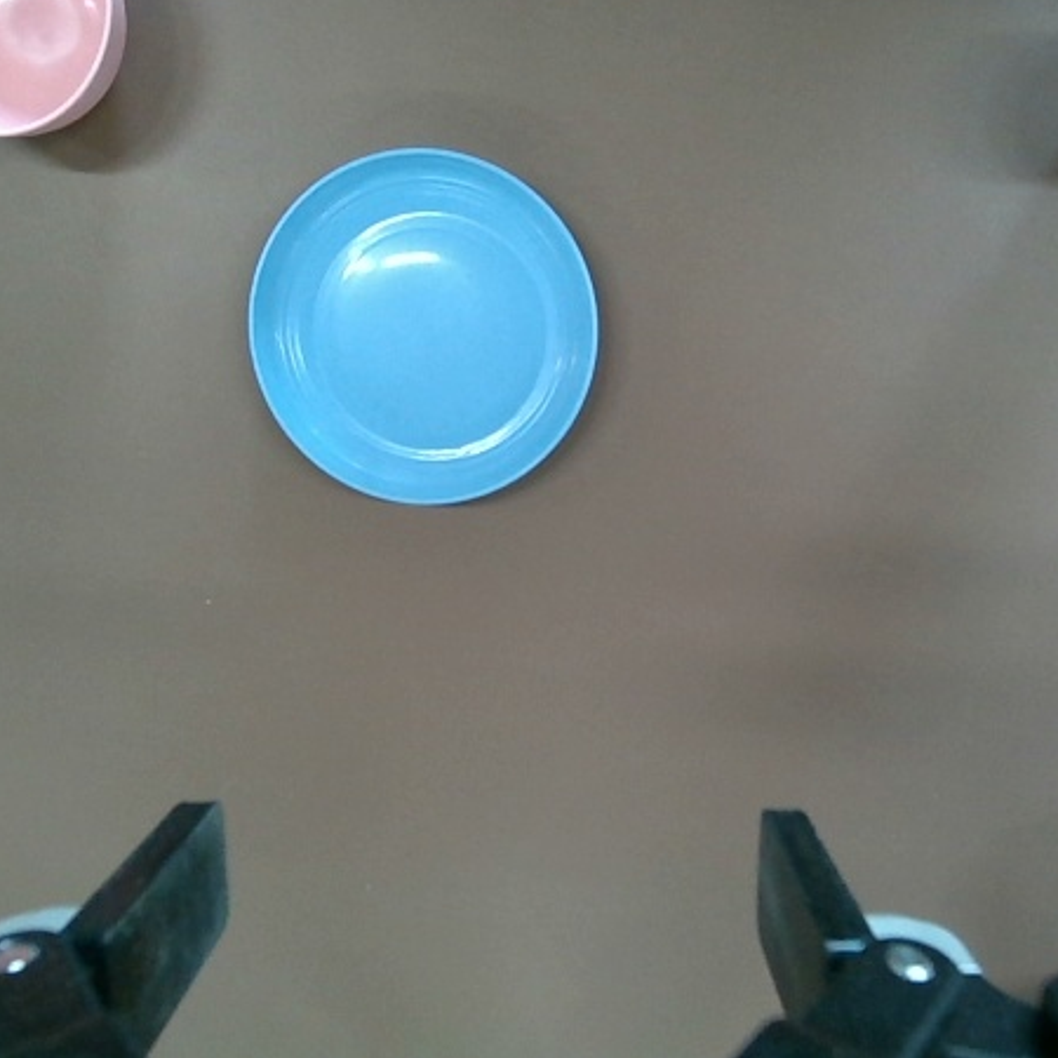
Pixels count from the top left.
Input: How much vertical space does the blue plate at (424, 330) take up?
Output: 0.016 m
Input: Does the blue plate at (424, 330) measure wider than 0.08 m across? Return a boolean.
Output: true
